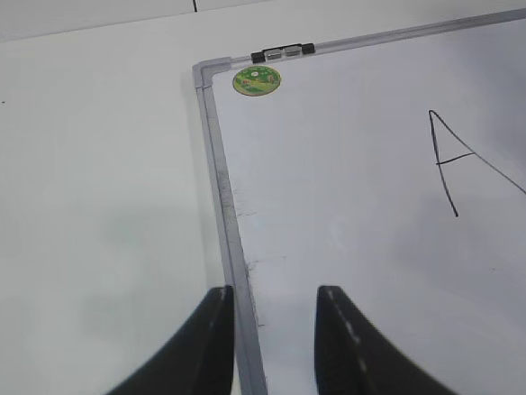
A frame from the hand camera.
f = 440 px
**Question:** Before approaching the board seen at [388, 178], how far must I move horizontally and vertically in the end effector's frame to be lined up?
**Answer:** 10.5 cm to the right / 4.7 cm down

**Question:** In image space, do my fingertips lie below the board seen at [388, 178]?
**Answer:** yes

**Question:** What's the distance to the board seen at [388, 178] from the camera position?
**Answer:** 39.6 cm

